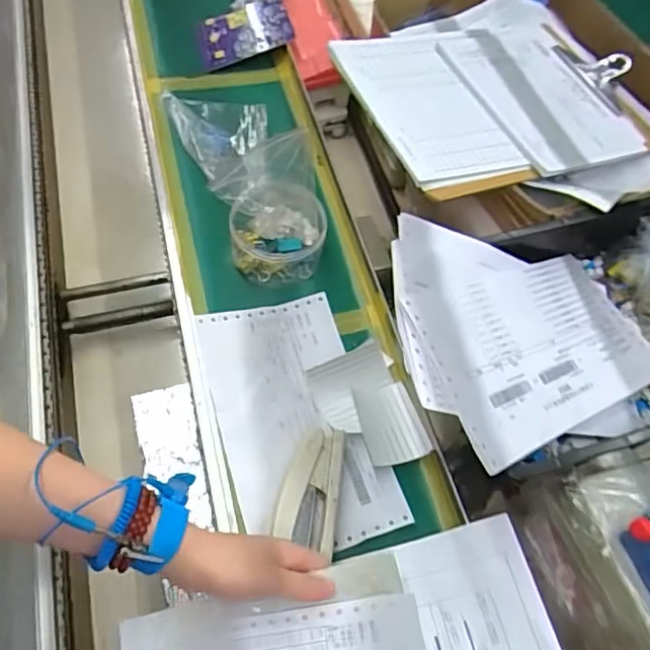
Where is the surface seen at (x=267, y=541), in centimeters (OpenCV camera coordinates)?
(-4.2, 15.6, 40.9)

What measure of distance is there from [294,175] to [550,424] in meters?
0.323

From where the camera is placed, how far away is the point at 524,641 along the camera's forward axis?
0.425 m

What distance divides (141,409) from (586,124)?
1.837 feet

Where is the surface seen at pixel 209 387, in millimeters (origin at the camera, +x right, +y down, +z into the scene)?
(-108, 58, 528)

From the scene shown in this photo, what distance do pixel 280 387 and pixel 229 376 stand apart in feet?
0.165

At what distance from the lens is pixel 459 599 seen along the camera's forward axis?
45.3cm

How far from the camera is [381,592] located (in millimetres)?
420

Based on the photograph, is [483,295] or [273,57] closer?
[483,295]

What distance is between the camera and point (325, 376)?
1.764ft

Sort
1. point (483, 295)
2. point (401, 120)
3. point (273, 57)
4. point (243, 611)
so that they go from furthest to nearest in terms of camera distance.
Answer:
point (273, 57), point (401, 120), point (483, 295), point (243, 611)

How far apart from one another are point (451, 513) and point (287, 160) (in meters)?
0.350

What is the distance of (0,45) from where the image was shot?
2.610 ft

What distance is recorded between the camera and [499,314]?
474 mm

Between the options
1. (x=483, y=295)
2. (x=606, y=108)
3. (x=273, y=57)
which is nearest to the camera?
(x=483, y=295)

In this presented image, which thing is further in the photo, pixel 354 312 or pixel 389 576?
pixel 354 312

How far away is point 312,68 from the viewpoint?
79.2cm

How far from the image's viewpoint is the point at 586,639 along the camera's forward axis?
48.3 centimetres

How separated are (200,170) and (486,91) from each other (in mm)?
324

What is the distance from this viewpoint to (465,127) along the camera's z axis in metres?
0.560

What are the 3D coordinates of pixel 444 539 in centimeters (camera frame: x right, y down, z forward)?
(9.8, 17.6, 47.1)

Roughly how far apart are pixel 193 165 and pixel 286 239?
0.539 ft

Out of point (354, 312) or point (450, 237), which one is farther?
point (354, 312)
